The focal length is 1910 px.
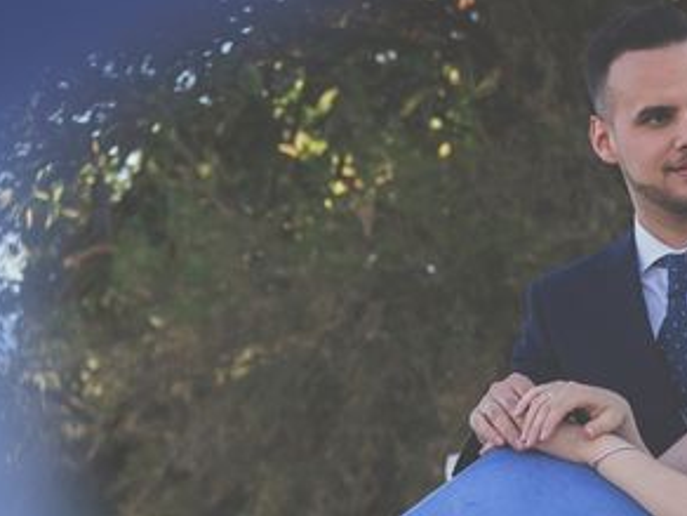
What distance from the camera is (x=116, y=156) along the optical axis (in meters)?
11.0

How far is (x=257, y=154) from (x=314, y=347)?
1.52m

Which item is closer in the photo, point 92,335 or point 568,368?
point 568,368

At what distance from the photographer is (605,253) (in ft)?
10.3

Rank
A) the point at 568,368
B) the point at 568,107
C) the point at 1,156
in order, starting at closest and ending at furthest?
the point at 1,156 < the point at 568,368 < the point at 568,107

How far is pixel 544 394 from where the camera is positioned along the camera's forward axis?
100 inches

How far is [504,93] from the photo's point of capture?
11644mm

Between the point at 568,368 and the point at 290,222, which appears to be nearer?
the point at 568,368

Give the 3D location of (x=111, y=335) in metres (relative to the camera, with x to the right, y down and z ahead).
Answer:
(-1.51, 0.51, 12.51)

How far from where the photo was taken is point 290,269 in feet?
36.7

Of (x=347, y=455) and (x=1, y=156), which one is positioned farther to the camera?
(x=347, y=455)

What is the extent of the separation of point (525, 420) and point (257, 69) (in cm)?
843

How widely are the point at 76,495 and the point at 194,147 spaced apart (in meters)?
2.47

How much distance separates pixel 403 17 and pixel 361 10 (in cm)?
41

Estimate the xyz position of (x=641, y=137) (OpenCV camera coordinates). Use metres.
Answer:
(0.48, -0.19, 3.07)

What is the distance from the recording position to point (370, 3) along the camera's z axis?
442 inches

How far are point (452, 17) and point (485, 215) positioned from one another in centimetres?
151

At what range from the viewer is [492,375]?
10.3 meters

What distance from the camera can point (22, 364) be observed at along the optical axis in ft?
34.3

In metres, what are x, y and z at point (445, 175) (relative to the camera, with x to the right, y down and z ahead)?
(0.59, -0.47, 10.94)

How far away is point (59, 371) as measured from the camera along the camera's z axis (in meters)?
11.7

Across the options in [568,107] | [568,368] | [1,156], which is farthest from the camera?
[568,107]

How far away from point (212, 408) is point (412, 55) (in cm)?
247
